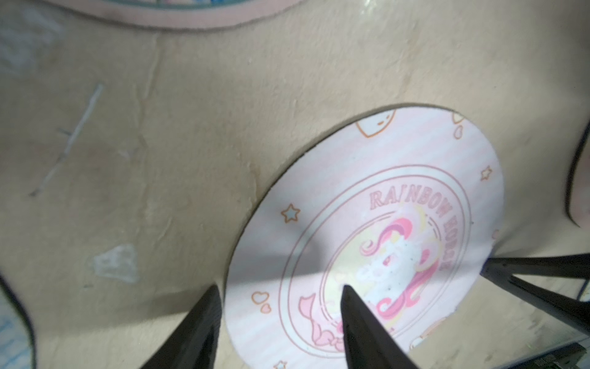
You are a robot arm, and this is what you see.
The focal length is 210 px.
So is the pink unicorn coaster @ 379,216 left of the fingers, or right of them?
right
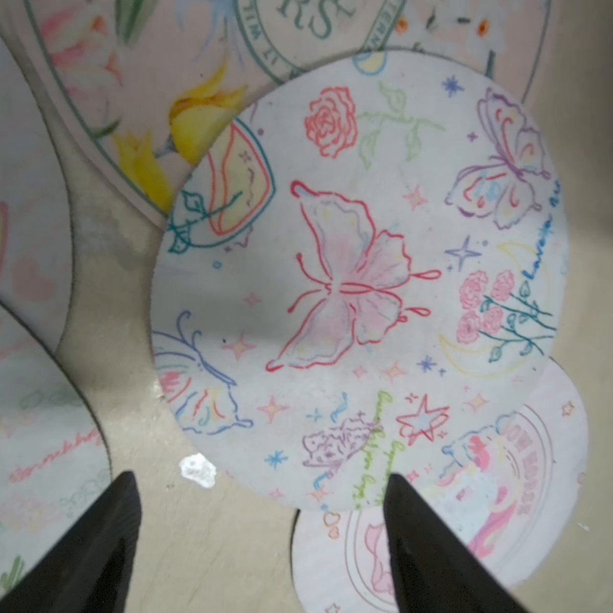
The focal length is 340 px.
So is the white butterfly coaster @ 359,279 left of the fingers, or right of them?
right
